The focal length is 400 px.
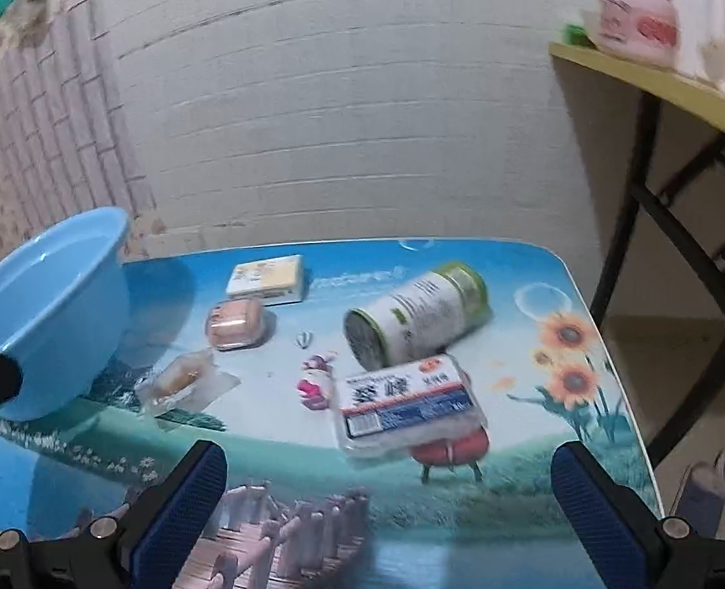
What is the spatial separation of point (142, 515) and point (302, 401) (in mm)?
168

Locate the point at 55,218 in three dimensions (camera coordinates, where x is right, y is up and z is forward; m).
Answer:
(-0.959, 0.258, 0.948)

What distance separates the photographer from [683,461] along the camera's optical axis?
2.052 feet

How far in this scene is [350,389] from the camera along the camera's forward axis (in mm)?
221

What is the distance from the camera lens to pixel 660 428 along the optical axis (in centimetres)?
72.4

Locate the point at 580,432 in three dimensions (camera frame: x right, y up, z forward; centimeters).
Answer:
(13.2, -8.2, 20.3)

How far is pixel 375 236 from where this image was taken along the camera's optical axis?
0.884 m

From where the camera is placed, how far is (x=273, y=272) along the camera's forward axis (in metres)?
0.336

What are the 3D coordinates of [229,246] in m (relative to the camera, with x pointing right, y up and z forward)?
(-0.334, 0.123, 0.951)

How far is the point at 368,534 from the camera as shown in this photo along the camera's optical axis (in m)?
0.173

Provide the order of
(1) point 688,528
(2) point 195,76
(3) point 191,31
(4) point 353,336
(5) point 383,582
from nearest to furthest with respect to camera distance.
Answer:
(1) point 688,528, (5) point 383,582, (4) point 353,336, (3) point 191,31, (2) point 195,76

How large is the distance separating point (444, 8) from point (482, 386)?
655 millimetres

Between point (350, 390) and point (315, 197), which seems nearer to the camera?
point (350, 390)

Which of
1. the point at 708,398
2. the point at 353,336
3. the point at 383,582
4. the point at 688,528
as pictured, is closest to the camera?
the point at 688,528

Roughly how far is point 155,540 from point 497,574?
159 millimetres

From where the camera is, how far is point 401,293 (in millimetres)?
252

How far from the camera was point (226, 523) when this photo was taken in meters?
0.182

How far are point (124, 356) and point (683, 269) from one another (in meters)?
1.157

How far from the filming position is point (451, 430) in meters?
0.198

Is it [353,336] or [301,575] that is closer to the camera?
[301,575]

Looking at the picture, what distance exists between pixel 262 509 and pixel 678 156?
88.0 centimetres

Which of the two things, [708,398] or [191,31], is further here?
[191,31]

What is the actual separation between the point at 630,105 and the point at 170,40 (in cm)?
93.5
